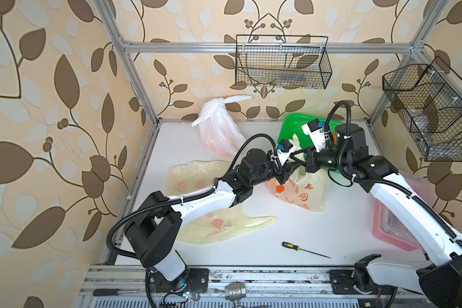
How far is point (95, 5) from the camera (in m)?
0.800
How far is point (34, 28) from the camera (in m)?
0.582
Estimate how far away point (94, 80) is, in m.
0.804
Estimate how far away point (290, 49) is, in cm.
92.2
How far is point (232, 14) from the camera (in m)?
0.851
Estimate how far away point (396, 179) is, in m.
0.503
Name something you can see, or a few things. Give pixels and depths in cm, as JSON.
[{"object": "white plastic bag", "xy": [221, 134], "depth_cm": 100.2}, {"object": "metal cylinder fitting", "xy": [235, 291], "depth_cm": 70.0}, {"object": "black handled tool on rail", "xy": [111, 292], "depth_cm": 73.0}, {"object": "yellow black screwdriver", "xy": [289, 245], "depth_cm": 82.0}, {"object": "pink plastic box", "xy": [385, 228], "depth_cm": 78.6}]
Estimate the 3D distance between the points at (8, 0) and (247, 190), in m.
0.729
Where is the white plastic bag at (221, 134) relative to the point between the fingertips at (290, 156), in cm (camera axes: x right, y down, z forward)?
-25.4, -7.8, 27.0
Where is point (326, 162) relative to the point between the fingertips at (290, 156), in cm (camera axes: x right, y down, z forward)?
8.3, 1.3, -10.2
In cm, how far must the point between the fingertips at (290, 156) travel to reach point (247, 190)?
19.3
